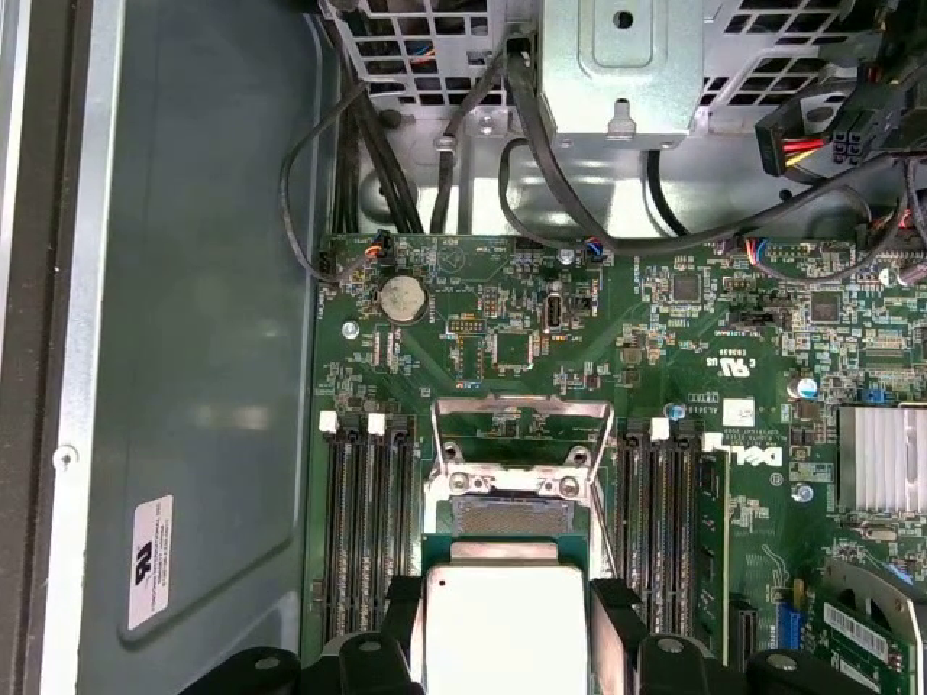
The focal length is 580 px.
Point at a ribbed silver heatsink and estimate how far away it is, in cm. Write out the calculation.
Pixel: (884, 458)
Endpoints: (882, 407), (882, 511)
Span in pixels = 511 - 407 = 104 px
Physical span: about 4.2 cm
Depth = focal length * physical span / span in pixels = 580 * 4.2 / 104 = 23.4 cm
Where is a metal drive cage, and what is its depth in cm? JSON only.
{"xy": [623, 60], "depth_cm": 17.2}
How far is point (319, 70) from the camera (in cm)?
25.3
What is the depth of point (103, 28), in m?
0.112
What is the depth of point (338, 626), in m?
0.247
